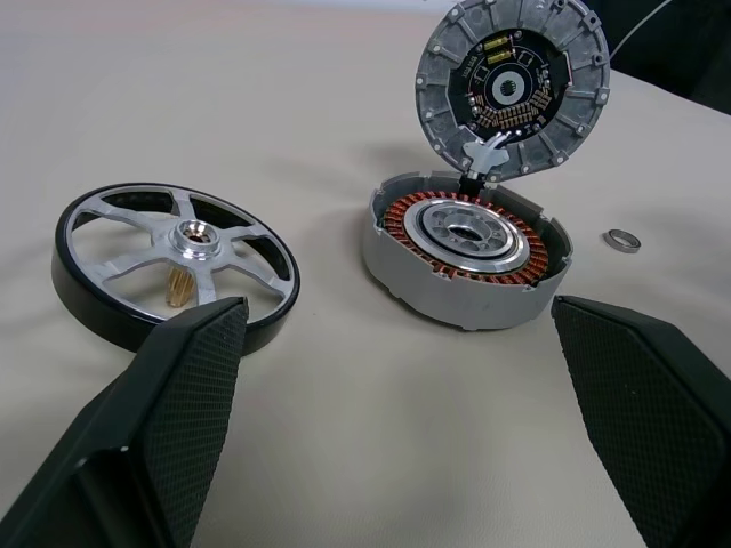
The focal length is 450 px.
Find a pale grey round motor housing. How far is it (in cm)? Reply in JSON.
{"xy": [473, 305], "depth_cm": 17.6}
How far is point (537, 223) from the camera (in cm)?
22.2
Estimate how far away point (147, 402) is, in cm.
6.1
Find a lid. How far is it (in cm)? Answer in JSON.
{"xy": [514, 73], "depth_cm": 21.8}
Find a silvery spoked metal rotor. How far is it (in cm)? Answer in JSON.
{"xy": [194, 240], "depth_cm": 16.0}
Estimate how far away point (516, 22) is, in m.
0.21
